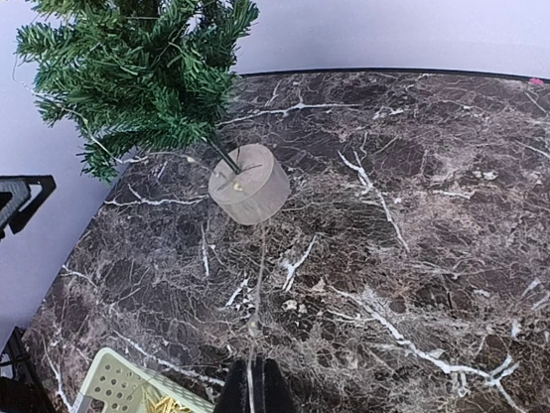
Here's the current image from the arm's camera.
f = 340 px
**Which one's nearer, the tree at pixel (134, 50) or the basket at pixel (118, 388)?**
the tree

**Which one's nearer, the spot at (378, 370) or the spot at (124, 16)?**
the spot at (124, 16)

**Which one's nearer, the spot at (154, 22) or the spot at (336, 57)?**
the spot at (154, 22)

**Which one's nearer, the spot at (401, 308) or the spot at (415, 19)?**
the spot at (401, 308)

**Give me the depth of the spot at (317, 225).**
38.7 centimeters

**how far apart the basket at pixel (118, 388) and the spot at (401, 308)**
31.2 centimeters

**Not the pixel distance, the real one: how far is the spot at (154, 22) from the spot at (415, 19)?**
36.7 centimeters

